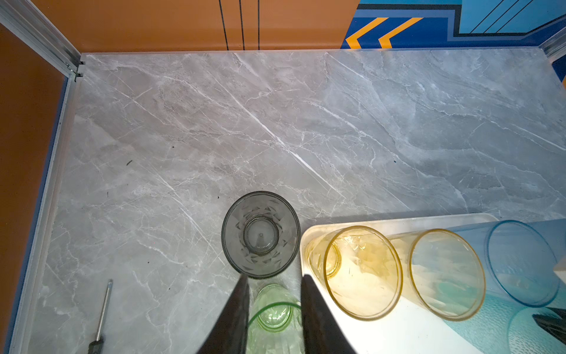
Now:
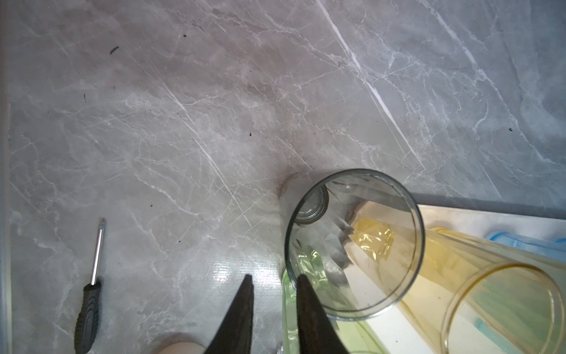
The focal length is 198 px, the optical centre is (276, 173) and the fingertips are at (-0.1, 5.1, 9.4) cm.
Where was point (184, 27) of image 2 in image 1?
[173, 142]
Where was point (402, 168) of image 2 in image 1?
[329, 200]
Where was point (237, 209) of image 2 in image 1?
[213, 253]
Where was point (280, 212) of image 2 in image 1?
[246, 249]
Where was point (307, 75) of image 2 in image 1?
[251, 154]
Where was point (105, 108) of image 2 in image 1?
[120, 198]
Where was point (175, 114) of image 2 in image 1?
[166, 193]
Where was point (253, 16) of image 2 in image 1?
[214, 129]
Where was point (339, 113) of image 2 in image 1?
[276, 172]
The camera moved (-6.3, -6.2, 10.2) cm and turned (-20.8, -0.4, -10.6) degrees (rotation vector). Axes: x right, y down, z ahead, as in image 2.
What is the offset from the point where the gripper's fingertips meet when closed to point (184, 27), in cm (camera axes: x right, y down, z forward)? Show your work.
In image 1: (173, 142)
Lens distortion: small, but non-square pixels can throw off triangulation
Depth ≈ 22.5 cm
Right of the camera ≈ -10.3 cm
Down from the camera ≈ -15.5 cm
From the fingertips = (right, down, depth) − fingertips = (-10.3, -15.5, 22.5) − (-0.1, 5.1, 9.4) = (-10.2, -20.6, 13.1) cm
Between the fingers? no
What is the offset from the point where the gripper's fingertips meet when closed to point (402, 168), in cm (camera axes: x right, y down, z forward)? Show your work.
In image 1: (329, 200)
Lens distortion: small
Corrected for the turn = (329, 200) rotated by (20.8, 0.4, 10.6) degrees = (332, 137)
Shift in x = 332 − 402 = -70 px
Pixels from centre = 332 − 276 = 56 px
Depth = (focal length × move right − pixels from centre × move ahead) / shift = (198 × (-6.3) − 56 × 10.2) / (-70) = (-1247.4 − 571.2) / (-70) = -1818.6 / (-70) = 26.0 cm
Right of the camera ≈ 16.7 cm
Down from the camera ≈ -0.7 cm
From the fingertips = (right, down, depth) − fingertips = (16.7, -0.7, 26.0) − (-0.1, 5.1, 9.4) = (16.8, -5.8, 16.6) cm
Between the fingers? no
